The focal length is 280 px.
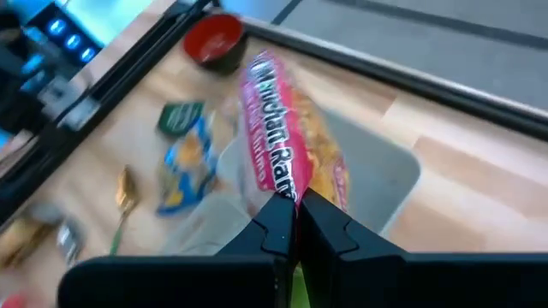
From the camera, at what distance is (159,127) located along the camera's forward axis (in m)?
0.45

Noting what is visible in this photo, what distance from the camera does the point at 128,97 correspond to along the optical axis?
0.56 metres

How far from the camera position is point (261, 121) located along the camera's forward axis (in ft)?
0.39

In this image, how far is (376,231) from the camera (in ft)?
1.05

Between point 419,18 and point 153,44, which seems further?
point 419,18

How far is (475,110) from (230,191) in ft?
1.06

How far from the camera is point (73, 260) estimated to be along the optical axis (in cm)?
41.5

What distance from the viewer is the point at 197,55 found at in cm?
49.0

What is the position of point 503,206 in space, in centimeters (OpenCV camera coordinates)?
(25.7, 6.1, 30.6)

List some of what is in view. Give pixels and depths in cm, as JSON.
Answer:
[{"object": "ramen packet", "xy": [287, 150], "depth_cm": 10.6}]

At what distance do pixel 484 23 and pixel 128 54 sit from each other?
1.70 metres

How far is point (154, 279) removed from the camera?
3.6 centimetres

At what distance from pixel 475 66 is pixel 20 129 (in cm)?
170.1

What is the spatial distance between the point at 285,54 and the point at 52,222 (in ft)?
1.57

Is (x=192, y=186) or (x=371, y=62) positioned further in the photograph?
(x=371, y=62)

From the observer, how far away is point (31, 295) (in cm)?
40.9

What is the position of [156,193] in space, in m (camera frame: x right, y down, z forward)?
(-0.181, 0.065, 0.433)

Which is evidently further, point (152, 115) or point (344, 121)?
point (152, 115)
